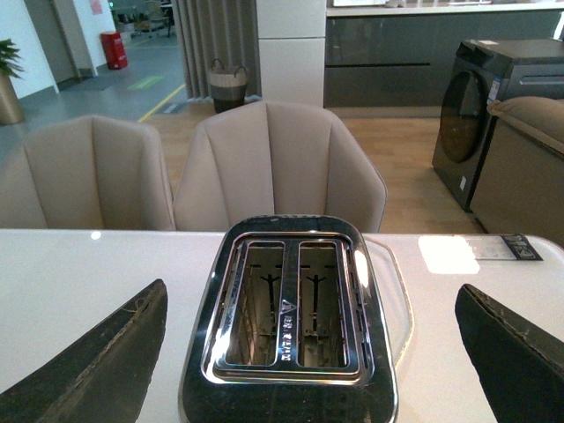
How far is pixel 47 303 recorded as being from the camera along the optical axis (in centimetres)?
56.4

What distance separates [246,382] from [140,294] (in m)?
0.167

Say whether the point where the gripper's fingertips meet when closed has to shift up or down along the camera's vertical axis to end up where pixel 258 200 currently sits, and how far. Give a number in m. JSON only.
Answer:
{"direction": "up", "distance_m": 0.060}

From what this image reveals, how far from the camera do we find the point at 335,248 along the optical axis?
355 millimetres

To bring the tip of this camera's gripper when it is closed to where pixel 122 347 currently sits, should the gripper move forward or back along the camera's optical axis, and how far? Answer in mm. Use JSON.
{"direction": "back", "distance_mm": 25}

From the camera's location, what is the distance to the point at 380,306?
0.289 metres

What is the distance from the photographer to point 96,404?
6.8 centimetres

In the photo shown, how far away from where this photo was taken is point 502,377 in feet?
0.267

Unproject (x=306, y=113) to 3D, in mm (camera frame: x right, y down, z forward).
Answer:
(59, -248, 853)

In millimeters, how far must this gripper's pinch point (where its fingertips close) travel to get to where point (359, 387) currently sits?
160

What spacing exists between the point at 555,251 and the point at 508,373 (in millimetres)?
712

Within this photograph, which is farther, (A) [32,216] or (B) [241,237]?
(A) [32,216]

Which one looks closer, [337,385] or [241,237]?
[337,385]

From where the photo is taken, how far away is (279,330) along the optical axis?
26.7 centimetres

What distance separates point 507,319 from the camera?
82mm

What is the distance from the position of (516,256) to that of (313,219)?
45.3cm

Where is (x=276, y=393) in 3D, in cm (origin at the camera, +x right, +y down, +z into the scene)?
(-0.4, 11.3, 22.2)

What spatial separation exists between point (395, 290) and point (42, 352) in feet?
1.720

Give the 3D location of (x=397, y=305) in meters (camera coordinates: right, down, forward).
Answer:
(0.176, 0.136, 0.531)

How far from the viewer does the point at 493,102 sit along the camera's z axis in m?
1.735

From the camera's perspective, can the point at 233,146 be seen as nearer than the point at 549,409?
No

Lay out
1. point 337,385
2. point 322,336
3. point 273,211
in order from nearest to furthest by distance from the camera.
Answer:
point 337,385
point 322,336
point 273,211

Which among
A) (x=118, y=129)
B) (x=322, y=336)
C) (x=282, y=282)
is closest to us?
(x=282, y=282)

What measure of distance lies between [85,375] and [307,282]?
0.330 m

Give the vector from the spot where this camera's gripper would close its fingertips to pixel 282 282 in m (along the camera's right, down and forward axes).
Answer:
(-0.007, 0.037, 0.211)

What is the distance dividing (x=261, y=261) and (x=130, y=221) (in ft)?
1.881

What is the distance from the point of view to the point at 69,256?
2.195 feet
